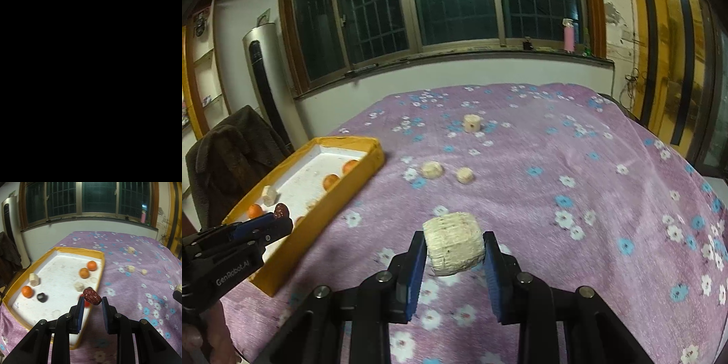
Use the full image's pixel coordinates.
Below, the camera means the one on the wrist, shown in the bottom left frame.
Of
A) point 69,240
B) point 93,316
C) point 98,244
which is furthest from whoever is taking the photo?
point 69,240

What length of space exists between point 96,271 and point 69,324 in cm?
22.8

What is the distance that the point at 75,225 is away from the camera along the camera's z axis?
122.3 centimetres

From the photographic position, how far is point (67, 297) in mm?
207

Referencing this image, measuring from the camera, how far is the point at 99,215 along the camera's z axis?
1168mm

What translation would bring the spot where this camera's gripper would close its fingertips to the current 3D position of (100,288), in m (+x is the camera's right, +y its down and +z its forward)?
(0.022, 0.002, 0.100)

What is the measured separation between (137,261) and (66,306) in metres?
0.332

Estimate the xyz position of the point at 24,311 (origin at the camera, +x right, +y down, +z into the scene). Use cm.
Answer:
(-17.3, 9.7, 15.7)

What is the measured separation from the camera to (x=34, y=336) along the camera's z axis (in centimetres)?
4.4

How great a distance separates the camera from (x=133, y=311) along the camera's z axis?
17.4cm

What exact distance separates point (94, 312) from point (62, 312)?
0.234 feet

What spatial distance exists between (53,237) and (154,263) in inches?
61.04

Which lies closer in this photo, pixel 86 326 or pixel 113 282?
pixel 86 326

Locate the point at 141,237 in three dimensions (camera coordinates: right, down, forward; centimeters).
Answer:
(43.9, -31.9, 62.8)

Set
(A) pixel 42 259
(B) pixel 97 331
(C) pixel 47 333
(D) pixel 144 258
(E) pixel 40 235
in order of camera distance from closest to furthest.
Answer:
(C) pixel 47 333 → (B) pixel 97 331 → (A) pixel 42 259 → (D) pixel 144 258 → (E) pixel 40 235

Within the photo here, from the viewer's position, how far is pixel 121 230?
3.916ft

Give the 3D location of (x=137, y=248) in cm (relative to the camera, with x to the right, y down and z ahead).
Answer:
(27.5, -15.1, 45.2)

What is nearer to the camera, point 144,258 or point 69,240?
point 144,258

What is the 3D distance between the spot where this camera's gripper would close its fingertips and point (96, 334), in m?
0.081

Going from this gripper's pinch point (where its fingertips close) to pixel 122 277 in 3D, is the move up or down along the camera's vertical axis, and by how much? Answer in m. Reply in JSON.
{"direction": "up", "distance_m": 0.028}

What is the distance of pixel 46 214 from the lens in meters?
1.150

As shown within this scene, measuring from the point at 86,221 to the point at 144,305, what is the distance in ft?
4.413

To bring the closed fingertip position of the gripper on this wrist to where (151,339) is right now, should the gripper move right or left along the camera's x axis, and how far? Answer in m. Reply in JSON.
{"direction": "right", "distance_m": 0.044}

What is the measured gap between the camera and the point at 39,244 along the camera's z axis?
1.482 metres

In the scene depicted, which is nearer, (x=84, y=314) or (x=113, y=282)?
(x=84, y=314)

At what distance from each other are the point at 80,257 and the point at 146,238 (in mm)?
653

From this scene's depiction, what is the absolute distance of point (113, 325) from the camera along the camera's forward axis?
0.208 feet
